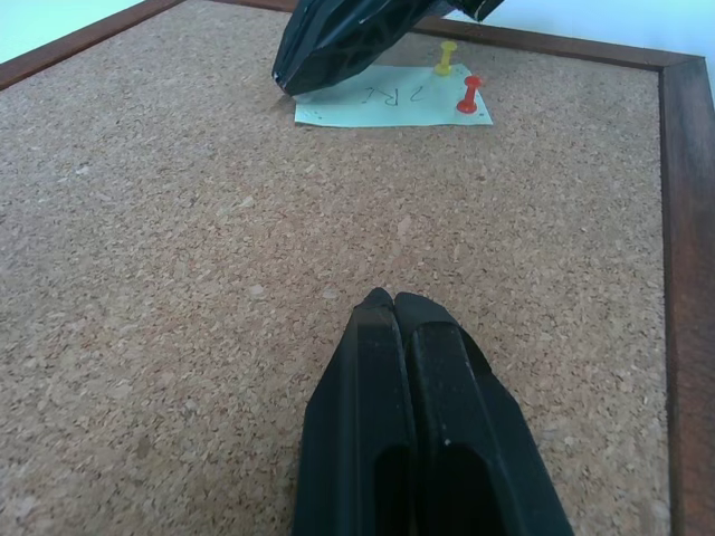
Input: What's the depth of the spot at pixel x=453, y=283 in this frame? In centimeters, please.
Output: 11.5
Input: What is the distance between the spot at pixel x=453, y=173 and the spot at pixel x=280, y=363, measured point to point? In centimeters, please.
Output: 8.6
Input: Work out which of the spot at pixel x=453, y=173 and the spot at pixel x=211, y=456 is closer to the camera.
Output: spot at pixel x=211, y=456
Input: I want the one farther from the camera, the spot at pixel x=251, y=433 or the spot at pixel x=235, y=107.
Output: spot at pixel x=235, y=107
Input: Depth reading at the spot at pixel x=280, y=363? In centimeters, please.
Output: 9.9
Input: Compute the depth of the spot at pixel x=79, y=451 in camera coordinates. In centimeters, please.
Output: 8.6
